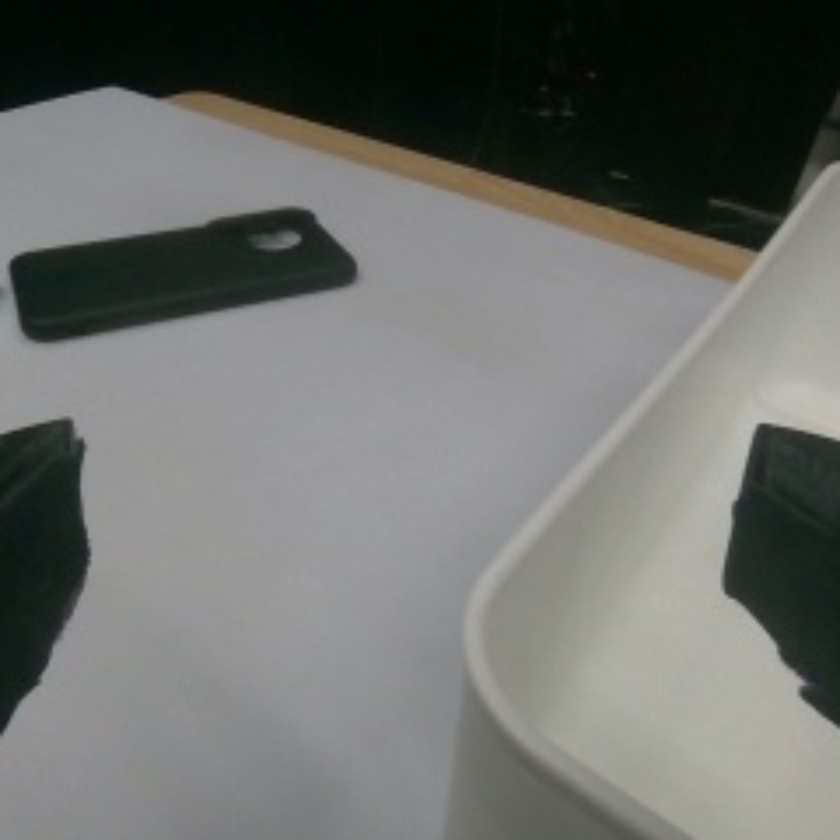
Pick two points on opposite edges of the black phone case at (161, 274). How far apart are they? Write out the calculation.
Real span ~ 16.1 cm
Edges: (18, 301), (338, 242)
Span in pixels = sqrt((338 - 18)**2 + (301 - 242)**2) = 325 px
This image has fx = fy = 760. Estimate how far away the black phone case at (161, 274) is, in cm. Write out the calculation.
Depth = focal length * real span / span in pixels = 760 * 16.1 / 325 = 37.6 cm
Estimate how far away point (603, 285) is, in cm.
39.2
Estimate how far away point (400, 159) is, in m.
0.591
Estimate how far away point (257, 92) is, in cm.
157.3
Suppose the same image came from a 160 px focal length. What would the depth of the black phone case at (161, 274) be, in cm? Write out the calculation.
Depth = focal length * real span / span in pixels = 160 * 16.1 / 325 = 7.9 cm
